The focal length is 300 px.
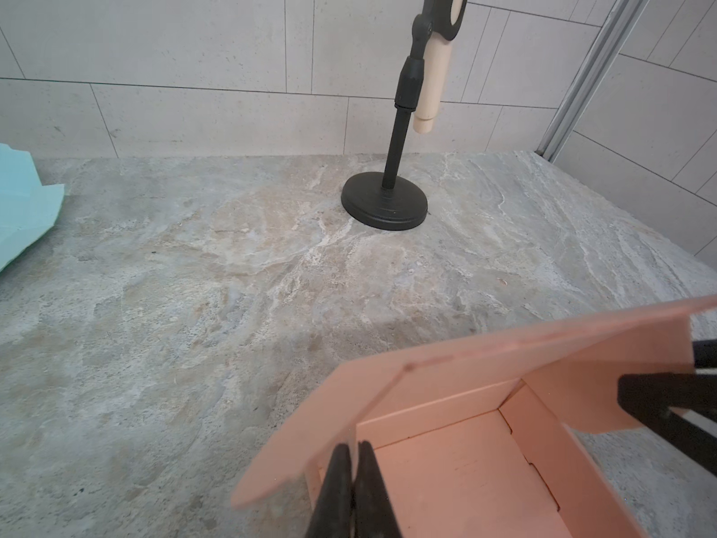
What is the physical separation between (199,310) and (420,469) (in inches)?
7.98

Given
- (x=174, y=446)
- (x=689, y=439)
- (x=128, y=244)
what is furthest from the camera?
(x=128, y=244)

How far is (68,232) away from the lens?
11.31 inches

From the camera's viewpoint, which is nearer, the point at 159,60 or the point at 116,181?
the point at 116,181

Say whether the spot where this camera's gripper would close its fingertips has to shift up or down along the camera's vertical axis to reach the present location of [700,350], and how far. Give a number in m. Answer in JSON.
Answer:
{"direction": "up", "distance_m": 0.025}

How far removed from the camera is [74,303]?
0.233 m

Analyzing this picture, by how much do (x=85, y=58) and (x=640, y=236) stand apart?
76.5 centimetres

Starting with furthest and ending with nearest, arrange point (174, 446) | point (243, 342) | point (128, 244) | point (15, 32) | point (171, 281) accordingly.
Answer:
point (15, 32)
point (128, 244)
point (171, 281)
point (243, 342)
point (174, 446)

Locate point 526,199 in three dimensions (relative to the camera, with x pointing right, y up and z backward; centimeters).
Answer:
(26.5, 10.0, -48.9)

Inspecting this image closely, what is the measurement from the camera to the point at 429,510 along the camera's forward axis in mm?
171

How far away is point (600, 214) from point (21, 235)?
0.726 metres

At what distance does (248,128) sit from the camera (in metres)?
0.461

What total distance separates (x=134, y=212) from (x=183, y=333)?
0.174m

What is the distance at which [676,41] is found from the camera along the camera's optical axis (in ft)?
1.649

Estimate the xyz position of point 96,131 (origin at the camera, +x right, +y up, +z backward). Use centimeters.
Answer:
(-34.4, 16.8, -39.7)

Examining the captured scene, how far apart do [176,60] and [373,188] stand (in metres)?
0.288

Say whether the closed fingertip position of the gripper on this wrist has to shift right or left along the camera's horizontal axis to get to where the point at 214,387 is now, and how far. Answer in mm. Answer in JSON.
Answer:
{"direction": "left", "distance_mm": 98}

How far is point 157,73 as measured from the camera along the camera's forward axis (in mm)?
386

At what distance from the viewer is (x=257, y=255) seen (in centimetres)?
30.5

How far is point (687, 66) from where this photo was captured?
0.493m

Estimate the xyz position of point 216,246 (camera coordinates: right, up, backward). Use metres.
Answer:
(-0.145, 0.020, -0.304)

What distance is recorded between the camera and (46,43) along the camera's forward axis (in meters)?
0.337

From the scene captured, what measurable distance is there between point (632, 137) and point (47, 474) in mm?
838

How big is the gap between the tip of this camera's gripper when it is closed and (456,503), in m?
0.130

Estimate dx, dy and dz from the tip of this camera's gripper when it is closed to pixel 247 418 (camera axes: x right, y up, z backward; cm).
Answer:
(-7.1, -3.7, -10.2)
